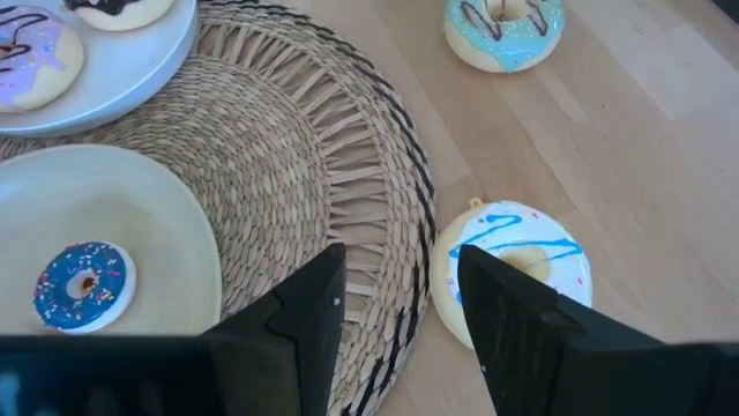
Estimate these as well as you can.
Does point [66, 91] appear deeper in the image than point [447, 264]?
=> yes
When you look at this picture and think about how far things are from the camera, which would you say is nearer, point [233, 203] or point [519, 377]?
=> point [519, 377]
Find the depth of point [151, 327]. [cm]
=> 20.7 cm
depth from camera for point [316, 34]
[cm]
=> 29.2 cm
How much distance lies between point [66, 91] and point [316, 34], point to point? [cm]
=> 18.6 cm
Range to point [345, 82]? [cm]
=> 27.2 cm
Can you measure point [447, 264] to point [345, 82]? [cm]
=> 15.4 cm
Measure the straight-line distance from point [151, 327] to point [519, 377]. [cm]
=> 20.5 cm
